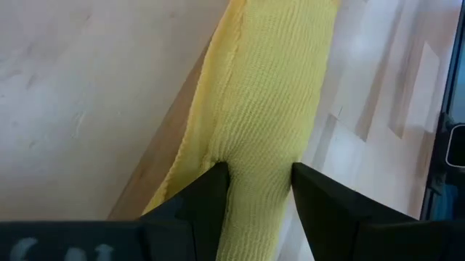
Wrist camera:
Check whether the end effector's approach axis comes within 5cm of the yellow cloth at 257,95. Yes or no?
yes
